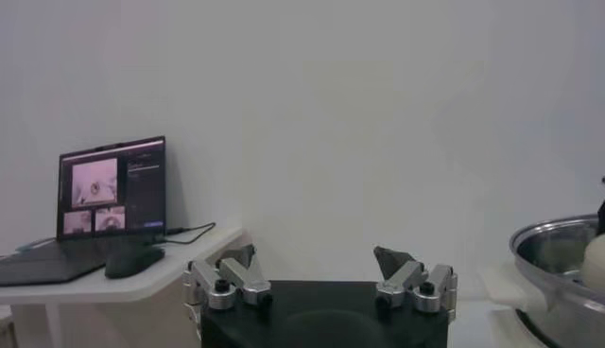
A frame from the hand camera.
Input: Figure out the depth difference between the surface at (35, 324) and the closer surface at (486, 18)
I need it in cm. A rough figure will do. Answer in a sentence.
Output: The surface at (35, 324) is farther by 32 centimetres.
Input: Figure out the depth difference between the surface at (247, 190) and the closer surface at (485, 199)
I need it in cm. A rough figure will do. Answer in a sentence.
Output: The surface at (247, 190) is farther by 14 centimetres.
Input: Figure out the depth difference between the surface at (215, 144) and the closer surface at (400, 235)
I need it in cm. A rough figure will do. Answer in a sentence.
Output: The surface at (215, 144) is farther by 11 centimetres.
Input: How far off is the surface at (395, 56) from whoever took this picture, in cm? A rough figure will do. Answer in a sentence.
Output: That's 67 centimetres.
